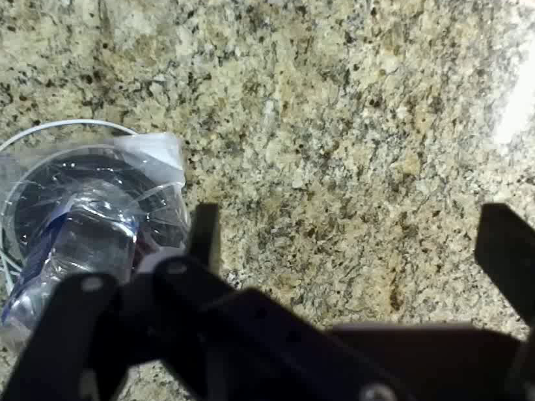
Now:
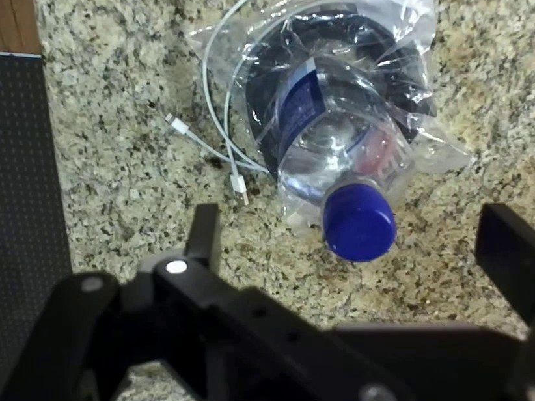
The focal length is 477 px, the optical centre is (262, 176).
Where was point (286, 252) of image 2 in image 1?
hidden
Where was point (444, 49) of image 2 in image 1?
[200, 190]
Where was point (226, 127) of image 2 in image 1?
[0, 241]
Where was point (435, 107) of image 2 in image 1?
hidden
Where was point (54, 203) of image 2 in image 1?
out of view
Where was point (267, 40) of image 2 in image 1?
[31, 177]
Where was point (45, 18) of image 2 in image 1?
out of view
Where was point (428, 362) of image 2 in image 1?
on the gripper
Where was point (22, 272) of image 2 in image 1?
out of view
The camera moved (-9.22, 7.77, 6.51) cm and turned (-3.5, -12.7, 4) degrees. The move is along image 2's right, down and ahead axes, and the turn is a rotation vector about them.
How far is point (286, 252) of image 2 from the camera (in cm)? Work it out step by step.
Match in image 1: hidden, so can't triangulate
Depth by eye ≈ 42.7 cm
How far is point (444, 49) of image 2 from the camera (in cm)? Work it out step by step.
Match in image 1: (200, 190)
Lens distortion: small
Without the rotation = (200, 190) rotated by (3.5, 12.7, -4) degrees = (306, 161)
Parallax in x = 306 - 444 = -138 px
Pixels from centre = 306 - 262 = 44 px
Depth = (focal length · move right - pixels from centre · move ahead) / parallax = (477 · (-9.22) - 44 · 6.51) / (-138) = (-4397.94 - 286.44) / (-138) = -4684.38 / (-138) = 33.9 cm
